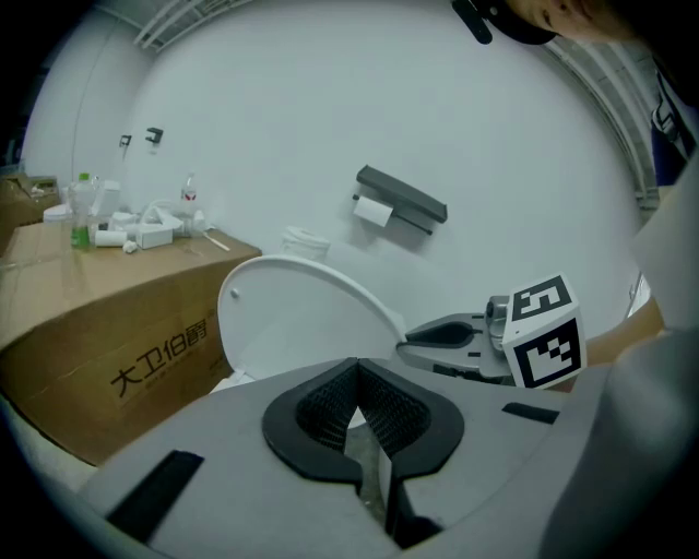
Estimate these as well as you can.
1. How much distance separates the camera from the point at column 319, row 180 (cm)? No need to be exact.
Approx. 51 cm
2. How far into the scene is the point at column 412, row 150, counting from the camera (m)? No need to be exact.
Approx. 0.44 m
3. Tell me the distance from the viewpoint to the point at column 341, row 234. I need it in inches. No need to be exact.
Approx. 22 in
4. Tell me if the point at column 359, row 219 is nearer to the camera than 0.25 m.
No
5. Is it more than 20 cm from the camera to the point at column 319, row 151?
Yes
